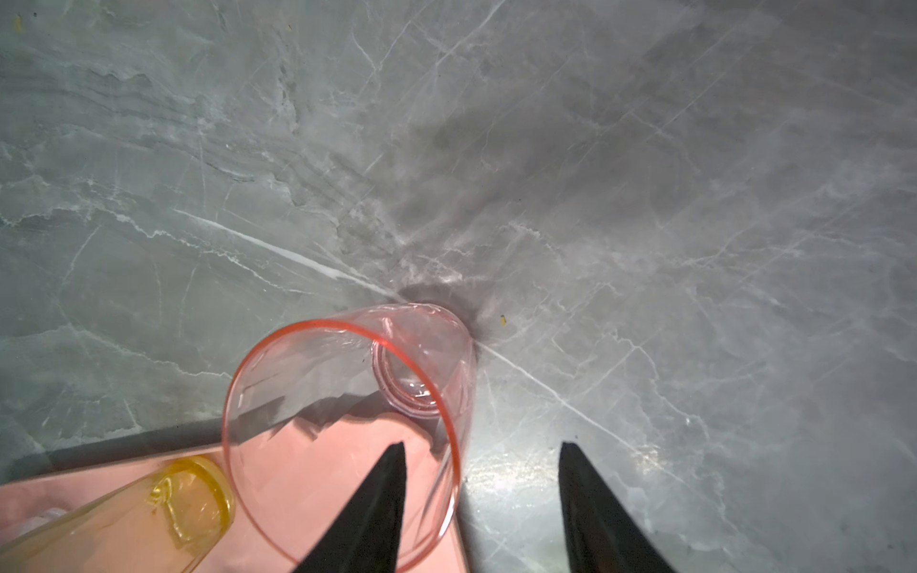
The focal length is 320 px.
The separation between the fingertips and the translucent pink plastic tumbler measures 12.2 cm.
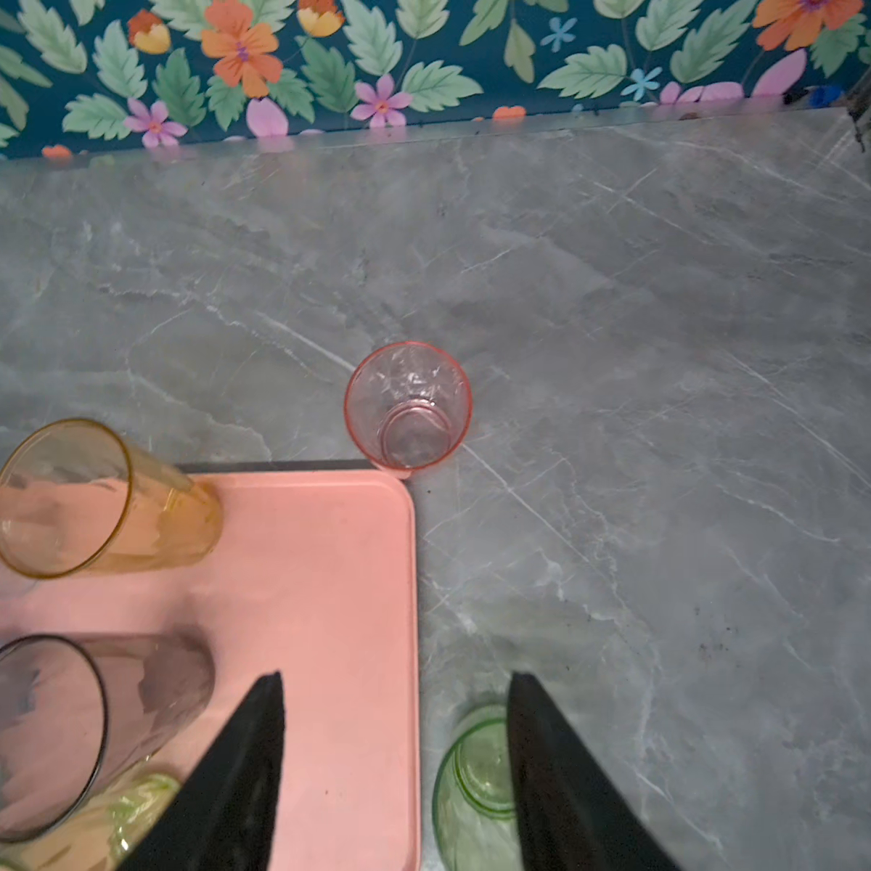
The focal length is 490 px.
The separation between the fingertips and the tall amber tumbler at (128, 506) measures 21.5 cm.
